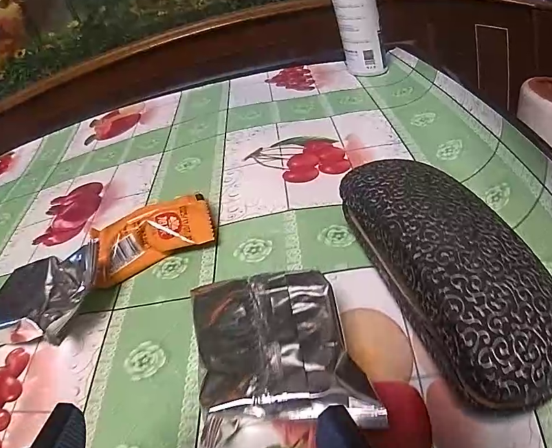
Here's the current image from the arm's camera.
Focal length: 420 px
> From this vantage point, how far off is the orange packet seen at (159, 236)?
I'd estimate 24.9 centimeters.
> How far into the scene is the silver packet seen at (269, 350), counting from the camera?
15.8 centimeters, roughly.
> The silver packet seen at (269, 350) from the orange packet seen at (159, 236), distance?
Best guess: 12.1 centimeters.
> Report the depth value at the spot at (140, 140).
Roughly 42.1 centimeters.
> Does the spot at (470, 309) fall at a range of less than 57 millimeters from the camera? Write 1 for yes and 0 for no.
0
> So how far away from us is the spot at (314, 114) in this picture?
I'd estimate 38.1 centimeters.
